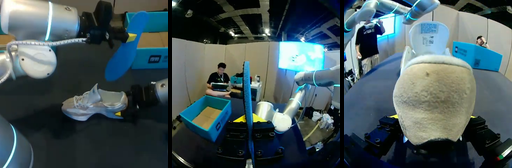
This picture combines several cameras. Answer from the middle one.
Of the two, the point at <252, 60> and the shoebox at <214, 124>, the farther is the point at <252, 60>.
The z-distance from the camera to the point at <272, 27> is 387.9 cm.
The shoebox at <214, 124> lies at a distance from the point at <224, 120> of about 16.8 cm.
Between the point at <217, 56> and the point at <202, 98>, the distance is 207.4 cm.
From the viewpoint of this photo, the point at <235, 102> is 86.0 cm away.
The z-distance from the camera to the point at <197, 124> is 39.3 cm.
The distance from the camera to the point at <217, 56> comes out to 215.3 cm.
Seen from the camera, the point at <202, 98> lies at a depth of 57.6 cm.
